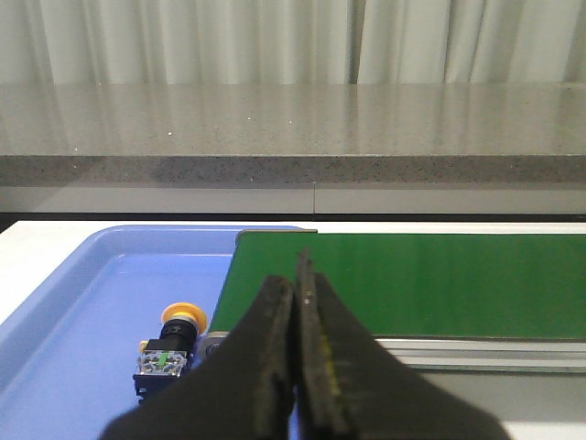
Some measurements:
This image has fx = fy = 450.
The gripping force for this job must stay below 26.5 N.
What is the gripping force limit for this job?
The gripping force must stay below 26.5 N.

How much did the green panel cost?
Can't tell from the photo

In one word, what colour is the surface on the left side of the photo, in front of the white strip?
Blue

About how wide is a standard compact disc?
About 12 centimetres

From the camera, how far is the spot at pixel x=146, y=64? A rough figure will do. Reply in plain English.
The depth of the spot at pixel x=146, y=64 is 120 centimeters.

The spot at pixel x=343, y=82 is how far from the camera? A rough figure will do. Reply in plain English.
The distance between the lens and the spot at pixel x=343, y=82 is 120 centimeters.

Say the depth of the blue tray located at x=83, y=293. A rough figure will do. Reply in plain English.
The distance from the camera to the blue tray located at x=83, y=293 is 46 centimeters.

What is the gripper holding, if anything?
Nothing that can be seen

